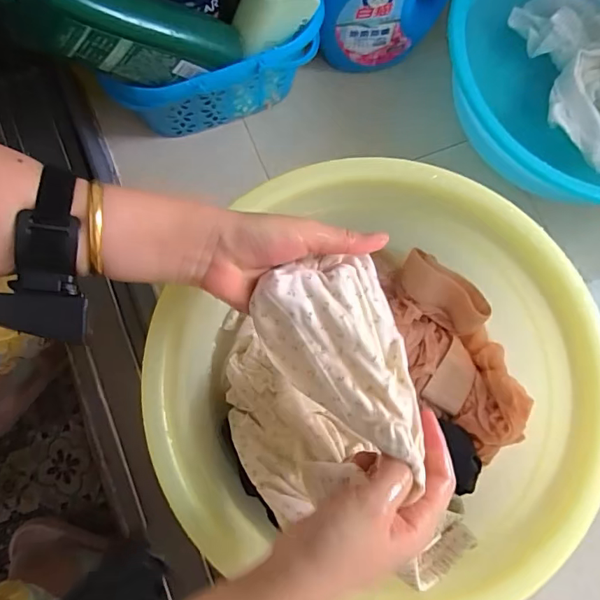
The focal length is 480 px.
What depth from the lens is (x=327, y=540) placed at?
0.882ft

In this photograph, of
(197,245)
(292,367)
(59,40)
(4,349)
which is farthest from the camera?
(4,349)

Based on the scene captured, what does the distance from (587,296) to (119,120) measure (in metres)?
0.560

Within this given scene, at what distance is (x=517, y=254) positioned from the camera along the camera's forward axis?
44.1cm

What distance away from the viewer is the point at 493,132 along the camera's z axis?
0.563 metres

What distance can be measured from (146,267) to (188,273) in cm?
2.8

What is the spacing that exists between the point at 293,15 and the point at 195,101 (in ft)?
0.434

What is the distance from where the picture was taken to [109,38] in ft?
1.321

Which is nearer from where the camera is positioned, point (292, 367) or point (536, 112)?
point (292, 367)

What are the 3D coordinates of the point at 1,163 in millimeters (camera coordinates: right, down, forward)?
(-179, -81, 270)

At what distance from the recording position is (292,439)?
0.446m

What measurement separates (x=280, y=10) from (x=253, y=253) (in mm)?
298

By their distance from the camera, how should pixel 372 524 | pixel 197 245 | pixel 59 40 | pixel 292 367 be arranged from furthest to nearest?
pixel 59 40 → pixel 292 367 → pixel 197 245 → pixel 372 524

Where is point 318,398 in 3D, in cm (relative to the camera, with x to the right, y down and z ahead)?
(1.1, 7.0, 33.7)

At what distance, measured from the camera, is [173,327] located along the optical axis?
0.422 m

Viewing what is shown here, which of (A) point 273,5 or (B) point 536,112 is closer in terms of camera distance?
(A) point 273,5

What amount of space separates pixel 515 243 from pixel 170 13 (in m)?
0.375

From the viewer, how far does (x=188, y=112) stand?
1.775 ft

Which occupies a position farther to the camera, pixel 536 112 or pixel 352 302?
pixel 536 112

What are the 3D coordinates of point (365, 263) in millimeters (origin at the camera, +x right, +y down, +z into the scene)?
(46, -26, 357)

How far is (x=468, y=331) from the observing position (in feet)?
1.654

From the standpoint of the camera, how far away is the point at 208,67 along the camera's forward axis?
471 mm

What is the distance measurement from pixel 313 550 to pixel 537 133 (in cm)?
55.5
